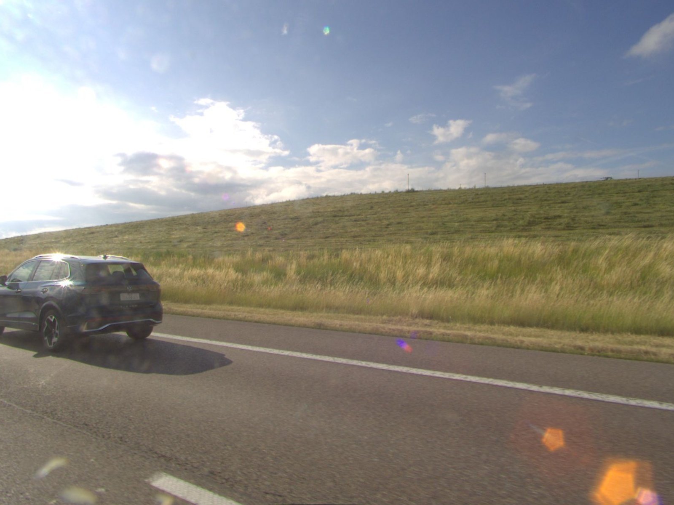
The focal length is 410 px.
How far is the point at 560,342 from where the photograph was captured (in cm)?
856

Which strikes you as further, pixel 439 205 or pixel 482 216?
pixel 439 205

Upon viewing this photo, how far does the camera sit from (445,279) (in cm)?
1958

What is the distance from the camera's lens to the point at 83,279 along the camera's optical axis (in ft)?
21.9

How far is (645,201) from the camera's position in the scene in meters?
39.1

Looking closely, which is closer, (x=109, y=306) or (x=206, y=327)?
(x=109, y=306)

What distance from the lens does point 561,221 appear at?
114ft

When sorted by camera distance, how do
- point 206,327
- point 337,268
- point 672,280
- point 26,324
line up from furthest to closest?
point 337,268 → point 672,280 → point 206,327 → point 26,324

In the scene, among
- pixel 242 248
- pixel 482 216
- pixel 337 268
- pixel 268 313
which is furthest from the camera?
pixel 482 216

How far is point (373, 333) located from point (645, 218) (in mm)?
32482

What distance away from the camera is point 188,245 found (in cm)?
4465

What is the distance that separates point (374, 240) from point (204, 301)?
70.8 ft

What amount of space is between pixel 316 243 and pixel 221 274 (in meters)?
15.9

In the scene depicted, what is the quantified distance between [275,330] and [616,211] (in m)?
36.3

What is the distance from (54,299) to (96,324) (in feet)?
3.39

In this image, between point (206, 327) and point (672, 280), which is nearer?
point (206, 327)

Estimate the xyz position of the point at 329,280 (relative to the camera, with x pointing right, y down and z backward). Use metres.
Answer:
(-0.42, 1.47, -22.48)

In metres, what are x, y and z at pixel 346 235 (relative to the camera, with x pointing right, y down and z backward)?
(0.89, -1.61, -39.91)

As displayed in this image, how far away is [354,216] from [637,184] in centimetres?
3584

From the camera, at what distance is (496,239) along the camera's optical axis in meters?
30.6

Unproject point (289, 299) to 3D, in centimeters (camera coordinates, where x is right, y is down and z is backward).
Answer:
(-173, 164, -1489)

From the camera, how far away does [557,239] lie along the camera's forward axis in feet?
93.7

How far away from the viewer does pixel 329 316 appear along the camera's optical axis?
12.4 meters
